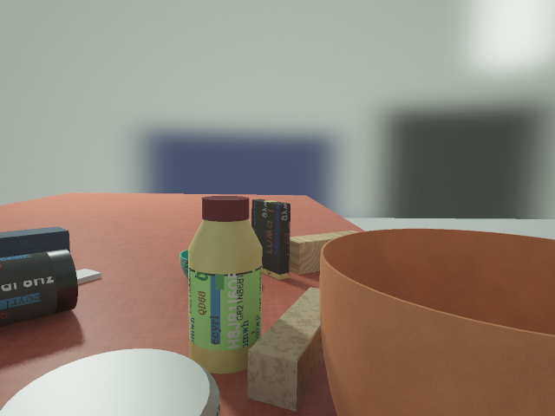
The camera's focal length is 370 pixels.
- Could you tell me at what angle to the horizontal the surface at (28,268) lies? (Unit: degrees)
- 41°
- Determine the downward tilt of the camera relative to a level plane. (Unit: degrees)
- 7°
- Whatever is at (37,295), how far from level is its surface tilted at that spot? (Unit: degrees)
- 88°
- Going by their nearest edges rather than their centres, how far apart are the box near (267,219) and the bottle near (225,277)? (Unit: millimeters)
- 138 millimeters
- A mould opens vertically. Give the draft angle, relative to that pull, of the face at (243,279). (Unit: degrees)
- 0°
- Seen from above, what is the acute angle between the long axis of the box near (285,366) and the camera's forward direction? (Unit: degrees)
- 22°
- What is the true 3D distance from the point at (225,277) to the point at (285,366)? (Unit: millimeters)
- 60 millimeters
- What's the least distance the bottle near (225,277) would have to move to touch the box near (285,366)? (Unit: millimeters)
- 11 millimeters
